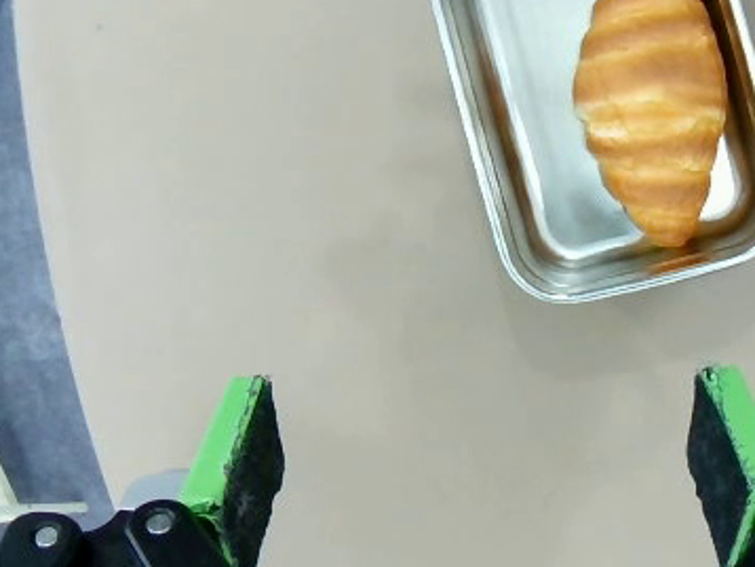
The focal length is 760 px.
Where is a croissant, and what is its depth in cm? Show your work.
Pixel: (650, 87)
Opposite edges: (577, 114), (722, 68)
Span in pixels = sqrt((722 - 577)^2 + (114 - 68)^2) = 152 px
Actual span ≈ 6.9 cm
Depth = focal length * actual span / span in pixels = 760 * 6.9 / 152 = 34.5 cm
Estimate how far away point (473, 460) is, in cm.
40.4
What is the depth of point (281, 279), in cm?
42.1
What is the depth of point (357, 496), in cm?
42.3
